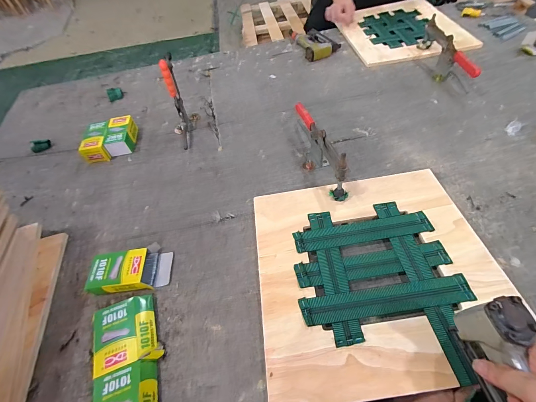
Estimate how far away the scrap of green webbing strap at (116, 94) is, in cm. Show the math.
Edge pixels: (107, 96), (122, 90)
Actual span ≈ 5.9 cm
Span in the image = √((122 - 107)² + (96 - 90)²) = 16 px
Focal length ≈ 270 px
Distance = focal length × actual span / span in the image = 270 × 5.9 / 16 = 99.6 cm
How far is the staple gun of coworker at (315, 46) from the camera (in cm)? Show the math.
Edge pixels: (289, 31), (330, 55)
Actual span ≈ 18.9 cm
Span in the image = √((330 - 289)² + (55 - 31)²) = 48 px
Distance = focal length × actual span / span in the image = 270 × 18.9 / 48 = 106.3 cm
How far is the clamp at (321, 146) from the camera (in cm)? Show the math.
Edge pixels: (298, 102), (343, 200)
Actual span ≈ 26.3 cm
Span in the image = √((343 - 298)² + (200 - 102)²) = 108 px
Distance = focal length × actual span / span in the image = 270 × 26.3 / 108 = 65.8 cm
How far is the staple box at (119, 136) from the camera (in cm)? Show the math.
Edge pixels: (121, 116), (121, 155)
Actual span ≈ 11.8 cm
Span in the image = 155 - 116 = 39 px
Distance = focal length × actual span / span in the image = 270 × 11.8 / 39 = 81.7 cm
